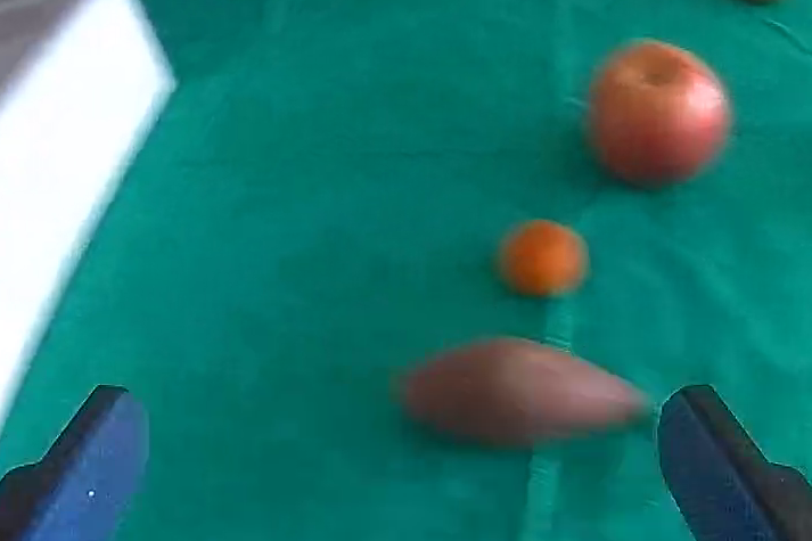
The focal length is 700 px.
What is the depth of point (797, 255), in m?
0.269
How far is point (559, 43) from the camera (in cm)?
42.0
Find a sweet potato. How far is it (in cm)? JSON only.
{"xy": [521, 391], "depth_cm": 23.0}
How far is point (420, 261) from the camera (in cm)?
31.7
